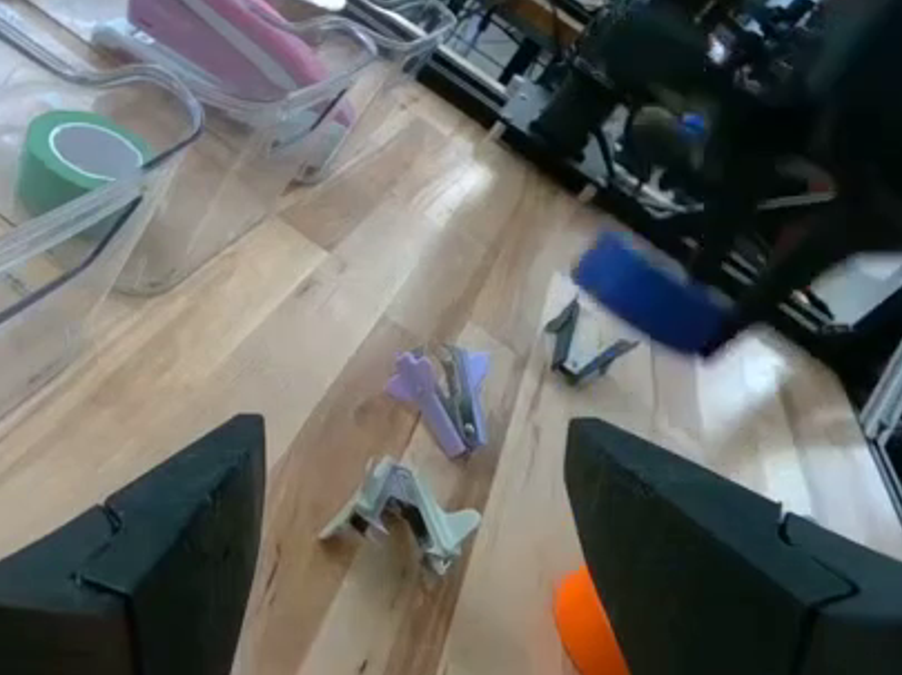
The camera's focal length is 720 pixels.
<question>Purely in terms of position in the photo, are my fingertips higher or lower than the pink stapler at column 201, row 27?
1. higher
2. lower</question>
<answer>2</answer>
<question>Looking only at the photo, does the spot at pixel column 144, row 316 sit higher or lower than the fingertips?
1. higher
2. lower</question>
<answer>1</answer>
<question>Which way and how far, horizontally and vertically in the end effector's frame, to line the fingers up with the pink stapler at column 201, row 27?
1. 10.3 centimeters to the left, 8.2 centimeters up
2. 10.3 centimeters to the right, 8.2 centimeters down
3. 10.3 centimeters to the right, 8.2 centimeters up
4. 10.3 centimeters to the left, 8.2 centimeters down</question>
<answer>1</answer>
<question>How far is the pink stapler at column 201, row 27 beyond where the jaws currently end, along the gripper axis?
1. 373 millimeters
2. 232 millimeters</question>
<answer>1</answer>
